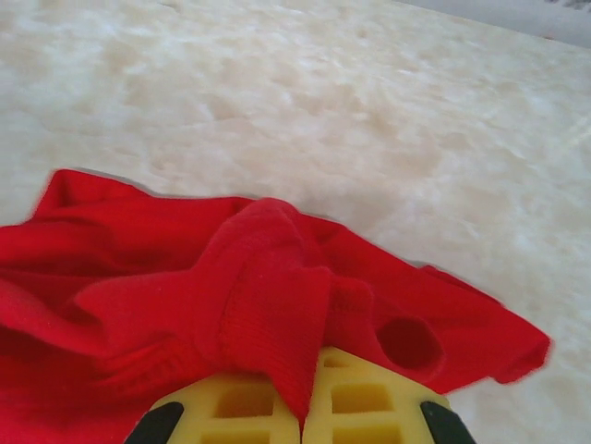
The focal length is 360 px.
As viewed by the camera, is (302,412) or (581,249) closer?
(302,412)

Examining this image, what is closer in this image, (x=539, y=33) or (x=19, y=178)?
(x=19, y=178)

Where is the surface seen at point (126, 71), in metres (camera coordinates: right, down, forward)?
(-0.172, -0.157, 0.367)

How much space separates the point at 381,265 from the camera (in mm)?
285

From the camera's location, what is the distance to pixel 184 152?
1.103 ft

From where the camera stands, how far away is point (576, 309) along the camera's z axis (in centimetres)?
32.1

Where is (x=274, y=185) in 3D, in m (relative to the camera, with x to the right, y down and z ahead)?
(-0.019, -0.037, 0.334)

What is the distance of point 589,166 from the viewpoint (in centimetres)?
39.6

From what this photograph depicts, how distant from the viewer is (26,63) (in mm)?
355

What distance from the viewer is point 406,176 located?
35.8 cm

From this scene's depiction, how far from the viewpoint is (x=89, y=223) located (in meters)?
0.264

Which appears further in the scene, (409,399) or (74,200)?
(74,200)

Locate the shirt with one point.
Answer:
[268,305]

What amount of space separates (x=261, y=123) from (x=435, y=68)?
9.01 inches

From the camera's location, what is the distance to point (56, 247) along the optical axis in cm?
24.3

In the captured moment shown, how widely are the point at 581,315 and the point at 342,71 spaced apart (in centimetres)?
33.5

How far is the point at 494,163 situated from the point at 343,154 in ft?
0.539

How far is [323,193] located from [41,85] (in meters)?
0.292
